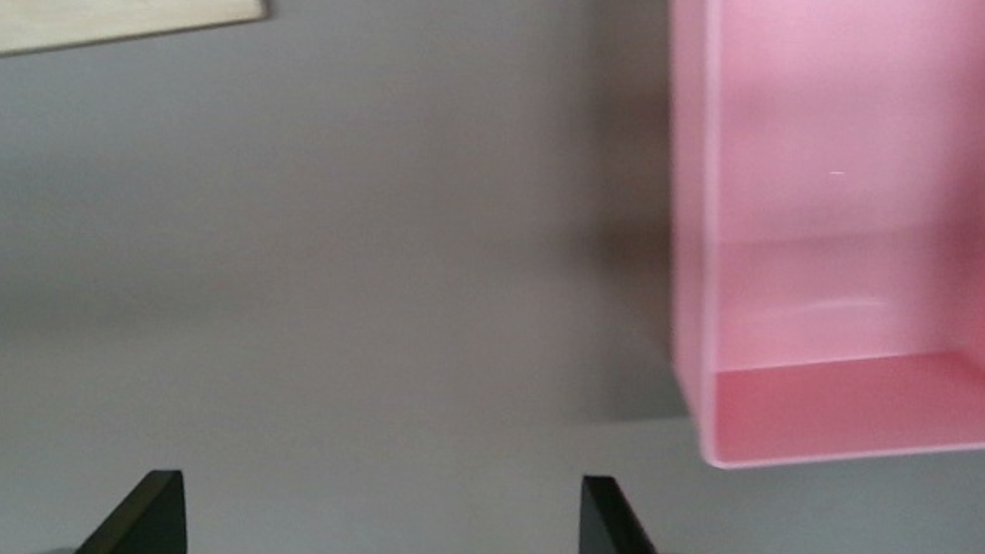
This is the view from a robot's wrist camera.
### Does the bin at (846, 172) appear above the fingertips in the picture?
Yes.

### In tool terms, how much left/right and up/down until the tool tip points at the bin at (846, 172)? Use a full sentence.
The sideways and vertical offset from the gripper's axis to the bin at (846, 172) is 306 mm to the right and 74 mm up.

